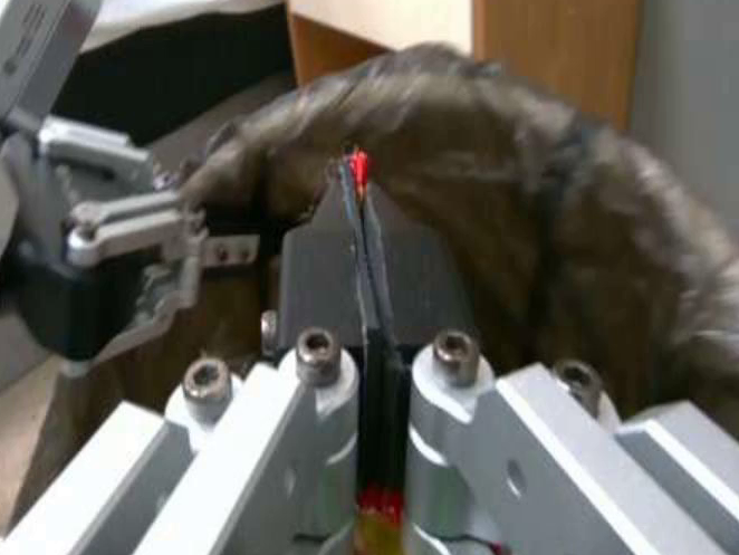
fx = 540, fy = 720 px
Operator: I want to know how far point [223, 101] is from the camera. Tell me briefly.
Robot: Point [223, 101] appears at a camera distance of 868 millimetres.
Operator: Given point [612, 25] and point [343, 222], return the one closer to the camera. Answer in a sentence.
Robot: Looking at point [612, 25] and point [343, 222], what sits nearer the lens is point [343, 222].
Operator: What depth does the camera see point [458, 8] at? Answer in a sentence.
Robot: From the viewpoint of this photo, point [458, 8] is 552 millimetres away.
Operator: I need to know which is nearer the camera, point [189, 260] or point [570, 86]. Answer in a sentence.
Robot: Of the two, point [189, 260] and point [570, 86], the one nearest the camera is point [189, 260].
